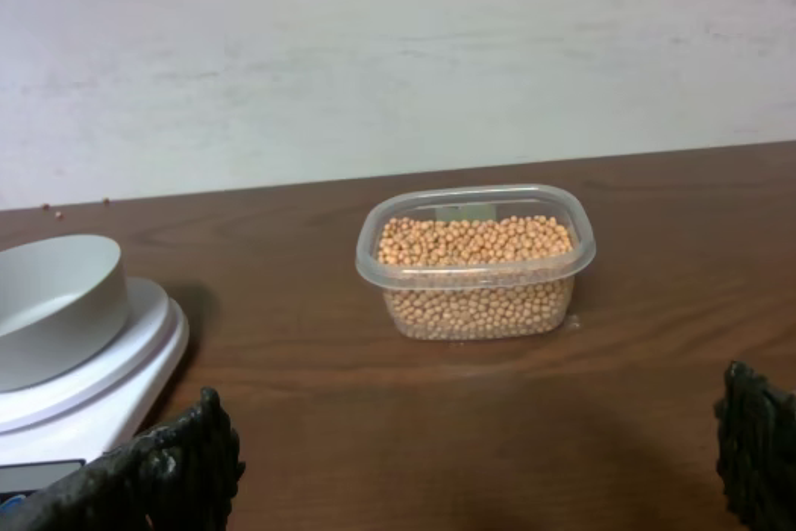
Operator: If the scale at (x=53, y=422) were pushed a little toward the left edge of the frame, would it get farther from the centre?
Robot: yes
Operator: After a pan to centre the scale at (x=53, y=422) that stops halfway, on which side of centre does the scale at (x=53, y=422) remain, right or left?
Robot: left
